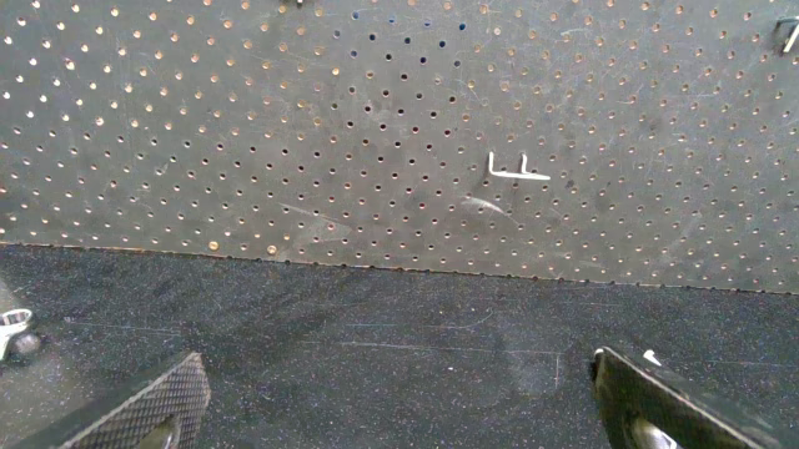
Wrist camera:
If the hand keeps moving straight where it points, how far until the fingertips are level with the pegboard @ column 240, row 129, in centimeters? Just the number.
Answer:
24.4
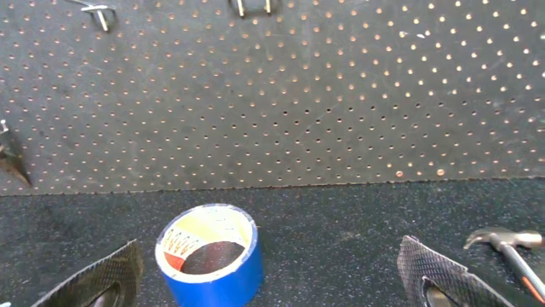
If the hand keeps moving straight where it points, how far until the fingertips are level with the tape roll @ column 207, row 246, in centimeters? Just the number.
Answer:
14.1
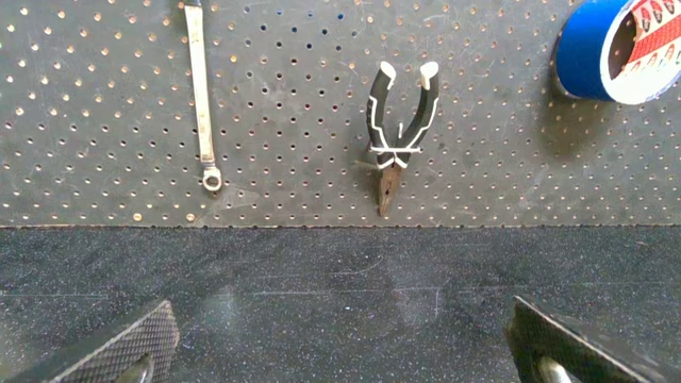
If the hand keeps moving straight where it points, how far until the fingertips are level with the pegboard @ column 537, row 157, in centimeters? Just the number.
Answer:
29.1
